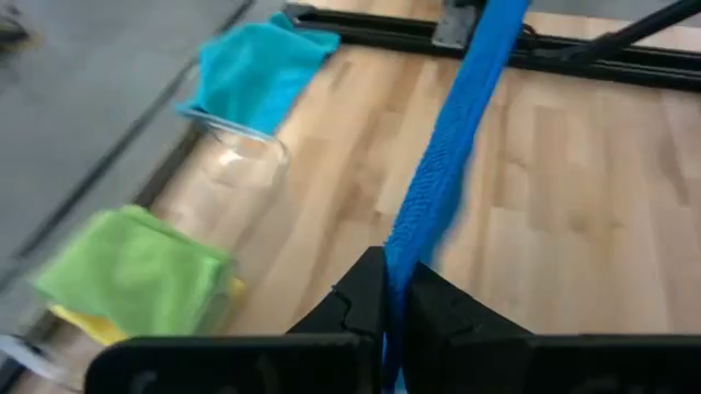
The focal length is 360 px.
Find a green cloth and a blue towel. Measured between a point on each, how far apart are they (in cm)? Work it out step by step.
Green cloth: pixel (133, 274), depth ≈ 30.9 cm
Blue towel: pixel (261, 60), depth ≈ 56.6 cm
Gap in the image plane ≈ 29.2 cm
Depth gap = 56.6 - 30.9 = 25.7 cm
Distance = sqrt(gap in the image plane^2 + depth gap^2) = sqrt(29.2^2 + 25.7^2) = 38.9 cm
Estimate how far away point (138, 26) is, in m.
2.38
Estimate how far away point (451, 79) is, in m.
0.56
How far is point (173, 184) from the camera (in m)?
0.46
